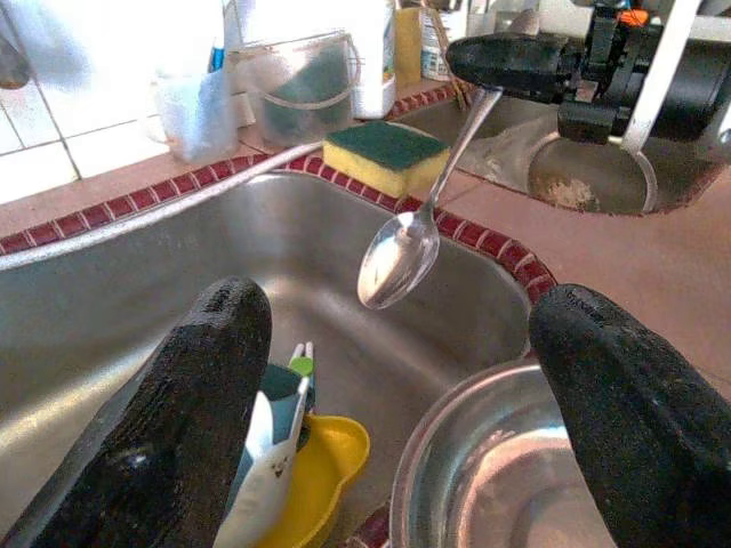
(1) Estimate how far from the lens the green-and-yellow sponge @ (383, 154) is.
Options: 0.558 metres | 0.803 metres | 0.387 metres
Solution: 0.387 metres
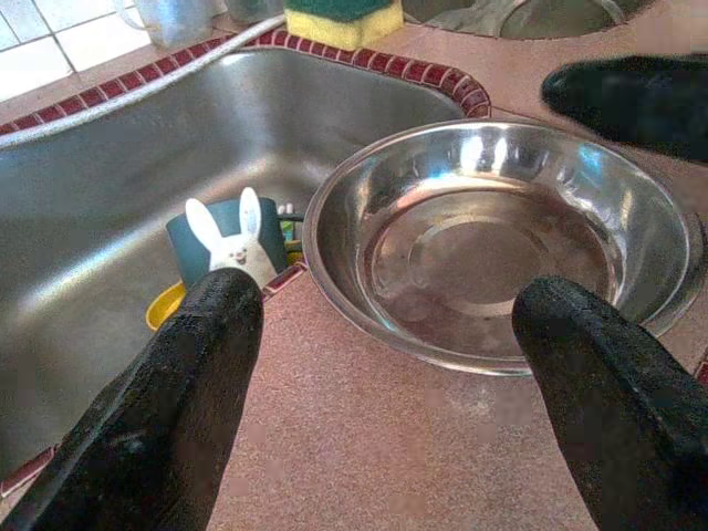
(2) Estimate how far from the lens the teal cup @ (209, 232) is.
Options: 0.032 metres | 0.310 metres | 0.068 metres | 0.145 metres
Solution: 0.310 metres
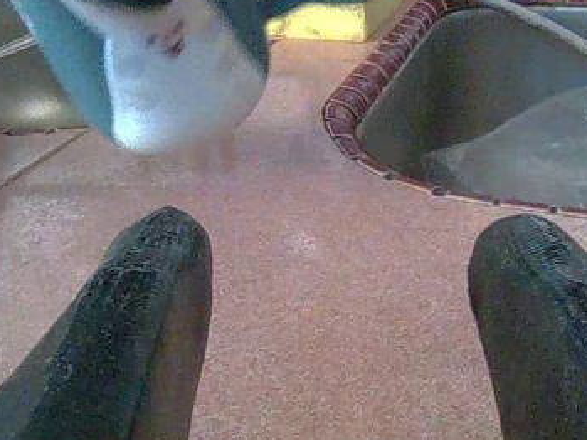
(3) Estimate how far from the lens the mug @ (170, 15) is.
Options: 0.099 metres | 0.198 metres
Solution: 0.198 metres
